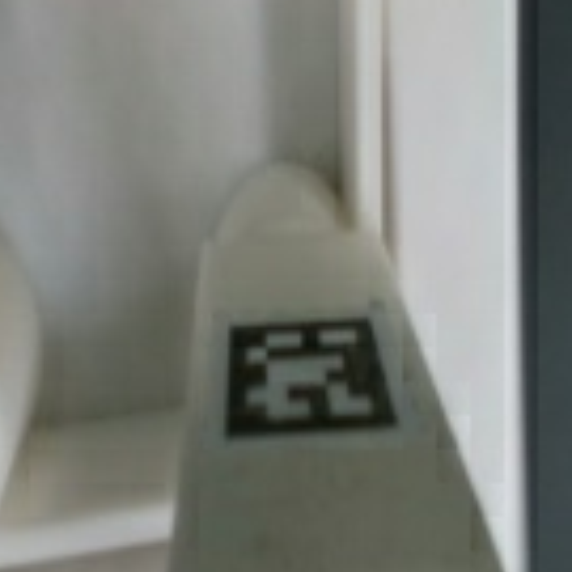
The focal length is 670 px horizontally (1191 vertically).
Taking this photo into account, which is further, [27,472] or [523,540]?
[523,540]

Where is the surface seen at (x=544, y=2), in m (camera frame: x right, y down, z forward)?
(0.054, -0.033, 0.142)

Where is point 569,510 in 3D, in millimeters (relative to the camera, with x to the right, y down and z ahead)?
(70, 31, 165)

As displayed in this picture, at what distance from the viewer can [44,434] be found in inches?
5.82

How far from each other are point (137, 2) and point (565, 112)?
91 mm

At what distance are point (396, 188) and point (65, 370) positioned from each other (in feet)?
0.253

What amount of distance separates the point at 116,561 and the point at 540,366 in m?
0.099

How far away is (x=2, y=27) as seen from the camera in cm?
13.4

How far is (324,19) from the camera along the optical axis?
138 millimetres

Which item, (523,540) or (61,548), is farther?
(523,540)

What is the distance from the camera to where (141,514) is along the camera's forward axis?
0.129 m

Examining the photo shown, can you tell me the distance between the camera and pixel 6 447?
0.401 feet

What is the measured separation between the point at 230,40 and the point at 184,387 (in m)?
0.045

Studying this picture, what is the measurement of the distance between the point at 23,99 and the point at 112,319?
0.031m

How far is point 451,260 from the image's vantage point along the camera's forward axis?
119 millimetres

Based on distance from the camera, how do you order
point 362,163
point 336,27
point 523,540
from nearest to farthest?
point 362,163 → point 336,27 → point 523,540

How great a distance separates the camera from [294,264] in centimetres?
10.0

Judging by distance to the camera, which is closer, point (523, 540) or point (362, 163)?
point (362, 163)

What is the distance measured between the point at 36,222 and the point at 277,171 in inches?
2.02

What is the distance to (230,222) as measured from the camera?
0.140 meters

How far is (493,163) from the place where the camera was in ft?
0.382

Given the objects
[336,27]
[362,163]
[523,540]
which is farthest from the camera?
[523,540]

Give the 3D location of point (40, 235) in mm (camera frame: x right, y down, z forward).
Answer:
(-52, -6, 142)
